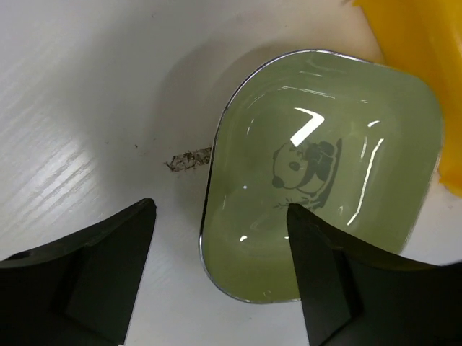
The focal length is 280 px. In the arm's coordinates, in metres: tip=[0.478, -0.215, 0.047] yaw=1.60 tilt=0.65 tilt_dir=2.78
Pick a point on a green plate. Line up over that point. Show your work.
Green plate: at (334, 133)
Going straight down, the gripper lands at: (209, 192)
Offset right in the image ≈ 0.084 m
Offset up in the image ≈ 0.033 m
Image right, in the arm's axes = (cos(yaw), sin(yaw)) = (cos(1.60), sin(1.60)) = (-0.029, 1.000)
Image up, in the arm's axes = (-sin(yaw), cos(yaw)) = (-1.000, -0.029)
Move = offset right × image right + offset up × image up = 0.084 × (-0.029, 1.000) + 0.033 × (-1.000, -0.029) = (-0.035, 0.083) m
Target = tip + move = (0.478, -0.215) + (-0.035, 0.083) = (0.443, -0.132) m
Length of the move = √((-0.035)² + 0.083²) = 0.090 m
Lined up already (within 0.02 m)? 0.090 ≥ 0.02, so no
